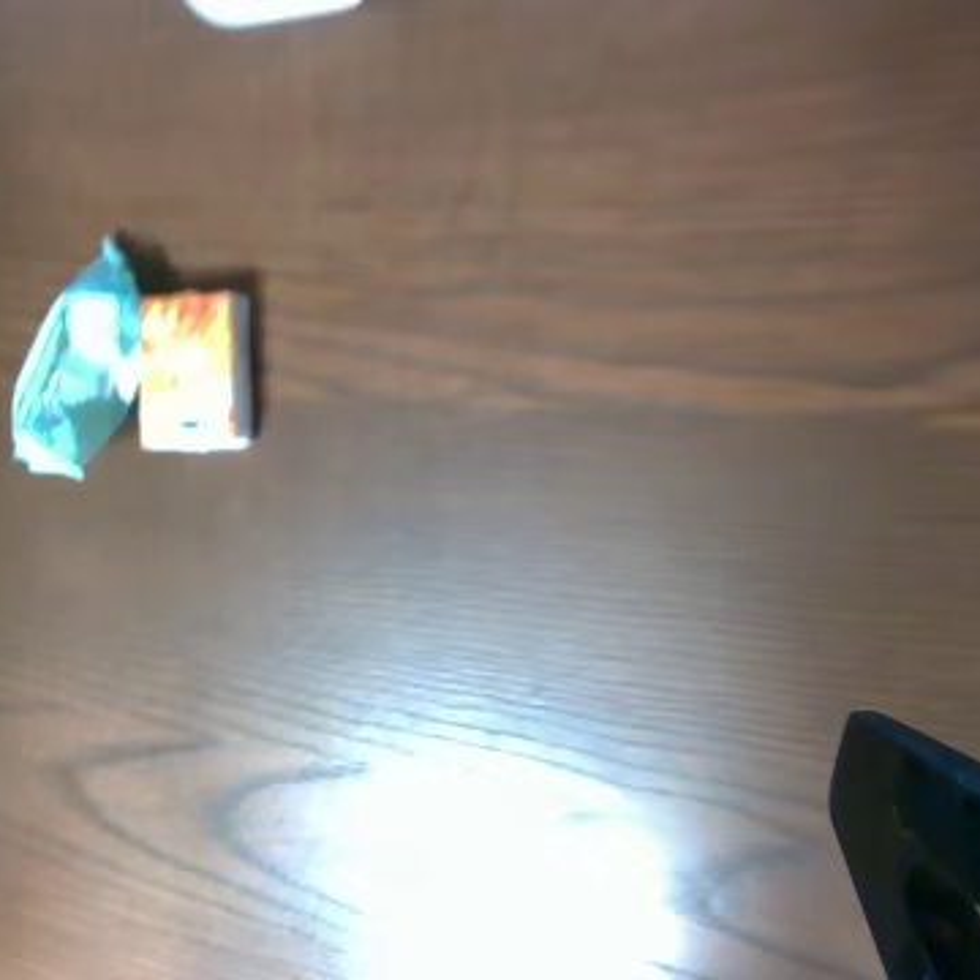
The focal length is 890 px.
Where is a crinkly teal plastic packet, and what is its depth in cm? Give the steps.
Location: (77, 385)
Endpoints: (33, 472), (133, 272)
Size in pixels = sqrt((133 - 33)^2 + (472 - 272)^2) = 224 px
True size ≈ 11.2 cm
Distance = focal length * true size / size in pixels = 890 * 11.2 / 224 = 44.5 cm
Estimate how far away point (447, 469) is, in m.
0.415
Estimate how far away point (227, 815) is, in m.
0.465
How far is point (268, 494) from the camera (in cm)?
44.6
